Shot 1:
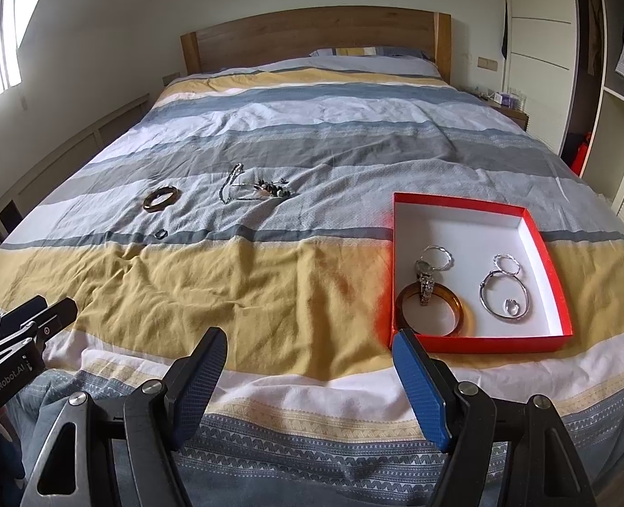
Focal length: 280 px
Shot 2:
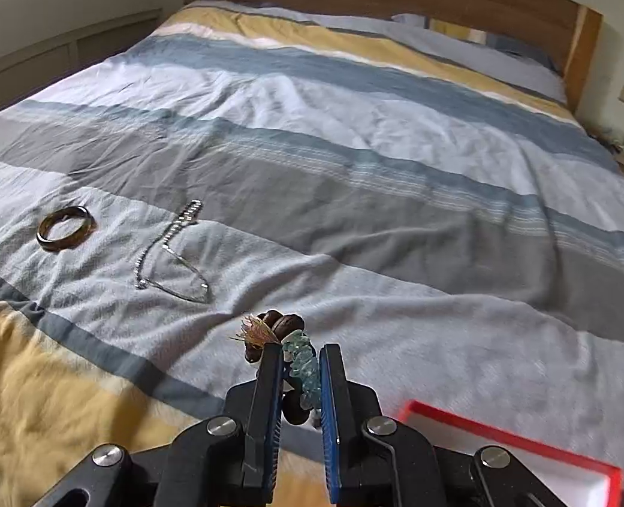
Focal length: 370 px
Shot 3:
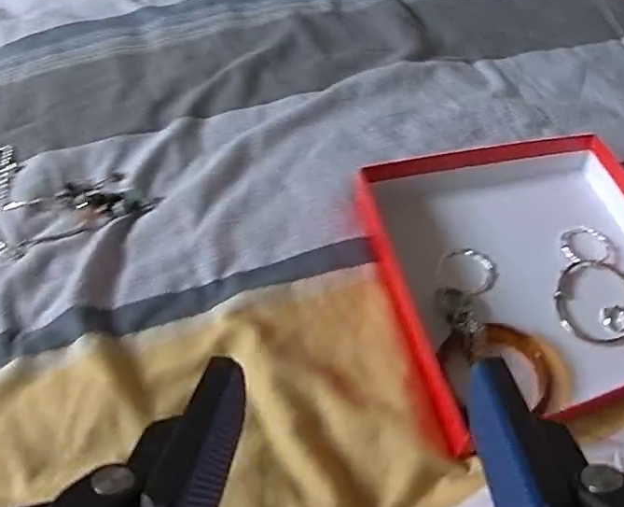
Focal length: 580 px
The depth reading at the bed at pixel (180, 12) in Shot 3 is 63.6 centimeters.
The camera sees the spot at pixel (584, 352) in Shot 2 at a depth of 29.9 centimeters.
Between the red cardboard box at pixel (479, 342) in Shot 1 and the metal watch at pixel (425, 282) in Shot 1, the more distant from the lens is the metal watch.
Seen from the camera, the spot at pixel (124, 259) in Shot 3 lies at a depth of 38.8 centimeters.
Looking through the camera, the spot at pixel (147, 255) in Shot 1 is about 35.7 centimeters away.
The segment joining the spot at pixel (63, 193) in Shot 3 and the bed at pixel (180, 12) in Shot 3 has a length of 32.2 centimeters.
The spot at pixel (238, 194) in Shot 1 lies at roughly 44.9 centimeters from the camera.
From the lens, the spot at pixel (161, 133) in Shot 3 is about 47.7 centimeters away.
